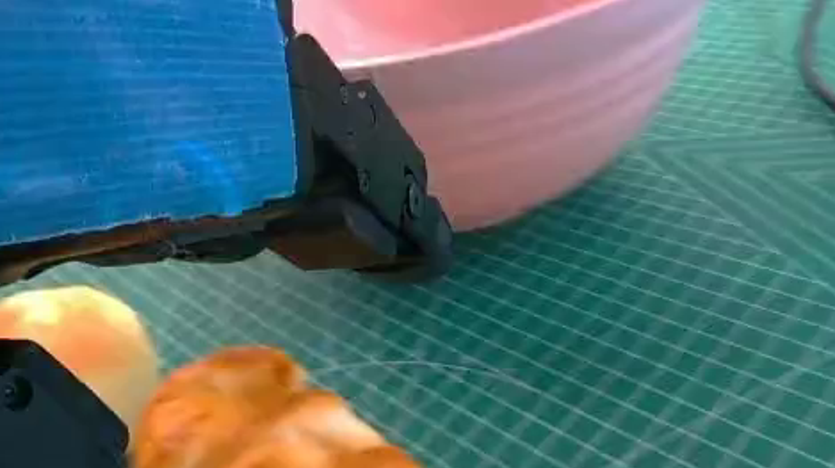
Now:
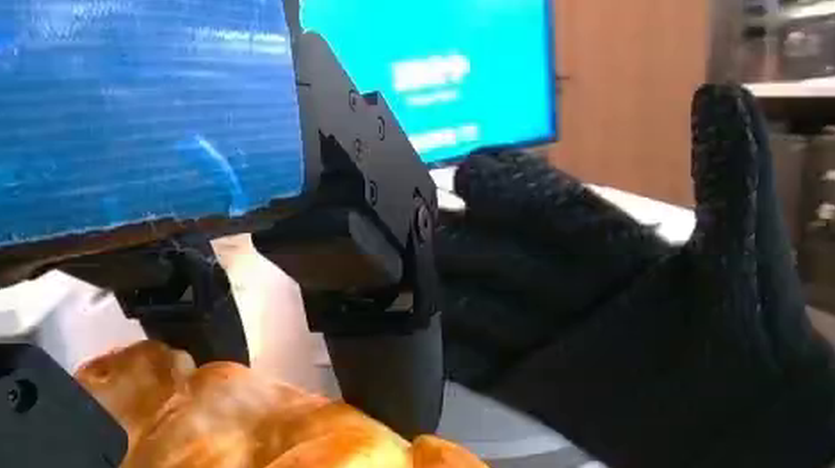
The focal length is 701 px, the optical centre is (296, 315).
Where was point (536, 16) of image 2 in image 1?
out of view
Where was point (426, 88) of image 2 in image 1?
out of view
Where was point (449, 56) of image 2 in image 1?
out of view
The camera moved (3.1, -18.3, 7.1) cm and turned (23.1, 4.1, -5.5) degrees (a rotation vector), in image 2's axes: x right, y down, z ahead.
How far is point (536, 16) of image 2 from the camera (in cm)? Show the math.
Same point in image 1: out of view, so can't triangulate
Depth ≈ 136.1 cm
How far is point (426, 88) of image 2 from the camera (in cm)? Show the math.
Same point in image 1: out of view, so can't triangulate
Depth ≈ 134.1 cm
